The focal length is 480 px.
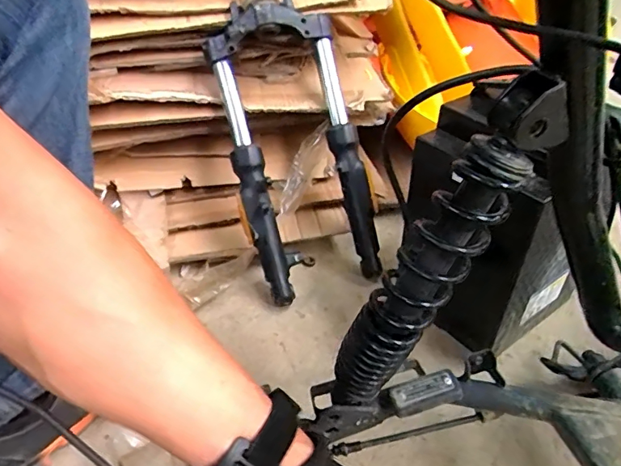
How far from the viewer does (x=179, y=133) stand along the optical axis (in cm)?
68.2

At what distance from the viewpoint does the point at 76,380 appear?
0.240m

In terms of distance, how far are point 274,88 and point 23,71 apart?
1.331 feet

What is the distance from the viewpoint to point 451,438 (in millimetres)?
496

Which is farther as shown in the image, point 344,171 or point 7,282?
point 344,171

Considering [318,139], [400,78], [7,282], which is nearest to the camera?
[7,282]

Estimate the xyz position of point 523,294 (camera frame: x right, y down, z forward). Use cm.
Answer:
(23.5, 6.7, 52.6)

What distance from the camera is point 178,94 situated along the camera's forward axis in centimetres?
65.1

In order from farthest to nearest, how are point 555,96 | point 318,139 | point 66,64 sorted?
point 318,139
point 66,64
point 555,96

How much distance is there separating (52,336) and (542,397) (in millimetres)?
377

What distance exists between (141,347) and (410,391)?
0.260 m

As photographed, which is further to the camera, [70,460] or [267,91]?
[267,91]

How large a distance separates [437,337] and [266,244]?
0.247 metres

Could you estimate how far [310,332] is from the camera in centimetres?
61.1

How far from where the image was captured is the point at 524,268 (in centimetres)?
49.7

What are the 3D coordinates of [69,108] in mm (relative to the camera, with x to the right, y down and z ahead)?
(-178, -92, 352)

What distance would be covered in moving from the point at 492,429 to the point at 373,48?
1.999 feet

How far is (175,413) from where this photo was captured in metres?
0.257

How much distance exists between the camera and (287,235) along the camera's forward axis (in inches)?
27.63

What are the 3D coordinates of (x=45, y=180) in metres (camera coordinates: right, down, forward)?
(-0.130, -0.026, 0.234)

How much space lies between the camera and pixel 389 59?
0.838 meters

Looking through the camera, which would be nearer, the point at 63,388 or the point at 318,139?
the point at 63,388

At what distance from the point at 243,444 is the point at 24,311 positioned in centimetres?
13.6
